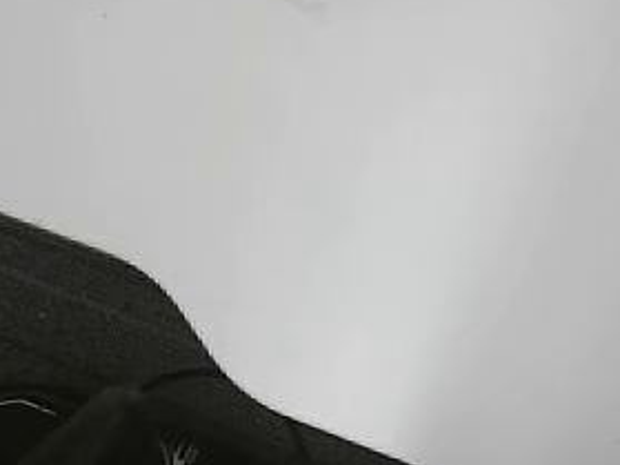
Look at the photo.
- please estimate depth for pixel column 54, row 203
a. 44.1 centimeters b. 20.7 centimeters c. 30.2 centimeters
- c
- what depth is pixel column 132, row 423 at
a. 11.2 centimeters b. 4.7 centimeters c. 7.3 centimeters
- a
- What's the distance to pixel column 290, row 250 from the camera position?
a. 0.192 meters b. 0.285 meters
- b
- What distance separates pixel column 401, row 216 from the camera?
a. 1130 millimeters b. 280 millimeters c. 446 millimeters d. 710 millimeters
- b
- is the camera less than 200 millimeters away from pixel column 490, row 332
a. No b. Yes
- a
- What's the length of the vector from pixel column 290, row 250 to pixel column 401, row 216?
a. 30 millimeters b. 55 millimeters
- a
